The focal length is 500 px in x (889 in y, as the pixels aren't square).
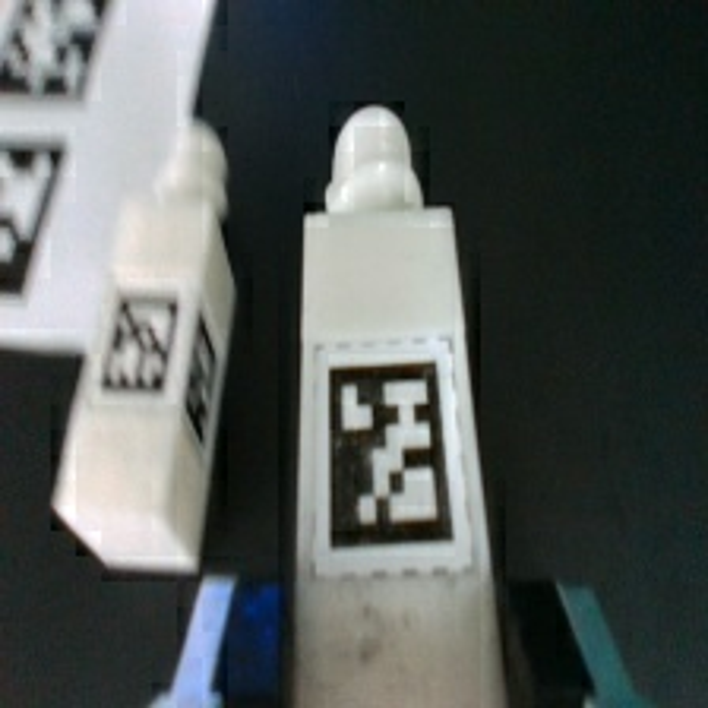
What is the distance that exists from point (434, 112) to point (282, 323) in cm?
7.8

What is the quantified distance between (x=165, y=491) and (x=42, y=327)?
80 millimetres

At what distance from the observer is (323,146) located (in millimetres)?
194

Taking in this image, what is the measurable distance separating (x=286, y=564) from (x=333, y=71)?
115mm

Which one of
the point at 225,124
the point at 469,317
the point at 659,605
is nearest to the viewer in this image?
the point at 659,605

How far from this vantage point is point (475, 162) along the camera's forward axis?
190 millimetres

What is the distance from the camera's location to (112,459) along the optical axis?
0.132m

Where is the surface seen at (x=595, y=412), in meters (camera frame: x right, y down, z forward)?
(0.076, 0.012, 0.162)

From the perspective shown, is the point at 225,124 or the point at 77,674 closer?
the point at 77,674

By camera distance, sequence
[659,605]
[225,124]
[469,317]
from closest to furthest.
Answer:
[659,605] → [469,317] → [225,124]

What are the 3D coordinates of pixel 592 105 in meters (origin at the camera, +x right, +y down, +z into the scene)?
(0.092, -0.054, 0.197)

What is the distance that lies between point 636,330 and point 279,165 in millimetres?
132

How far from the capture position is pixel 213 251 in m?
0.157

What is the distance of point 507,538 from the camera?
152 millimetres

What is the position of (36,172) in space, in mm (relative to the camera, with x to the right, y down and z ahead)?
(-124, -38, 193)

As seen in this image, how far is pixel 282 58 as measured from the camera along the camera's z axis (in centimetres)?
20.8

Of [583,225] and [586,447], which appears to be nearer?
[586,447]

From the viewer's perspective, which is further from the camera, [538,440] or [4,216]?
[4,216]

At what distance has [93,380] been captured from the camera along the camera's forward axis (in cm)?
13.8

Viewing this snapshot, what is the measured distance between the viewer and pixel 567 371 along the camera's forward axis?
166mm

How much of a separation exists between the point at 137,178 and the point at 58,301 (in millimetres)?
37

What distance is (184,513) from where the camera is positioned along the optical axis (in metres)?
0.141

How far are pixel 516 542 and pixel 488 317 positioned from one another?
0.044 metres
